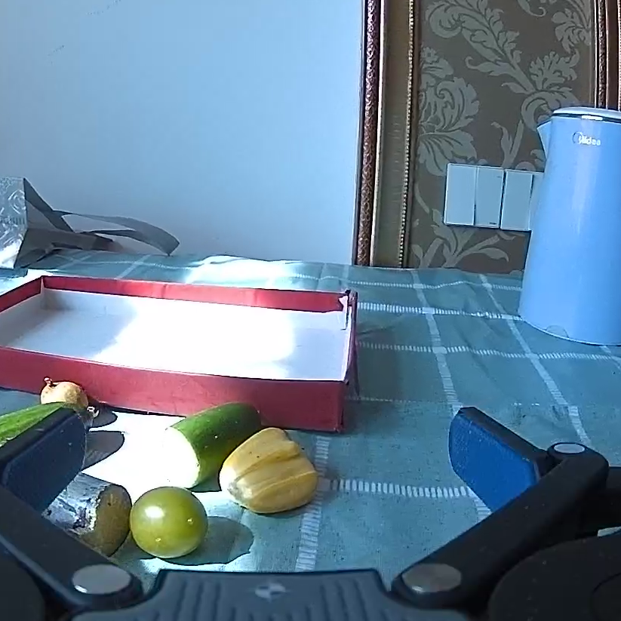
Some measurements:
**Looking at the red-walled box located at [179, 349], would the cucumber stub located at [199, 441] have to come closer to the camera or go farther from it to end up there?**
Farther.

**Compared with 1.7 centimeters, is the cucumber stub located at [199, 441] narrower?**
No.

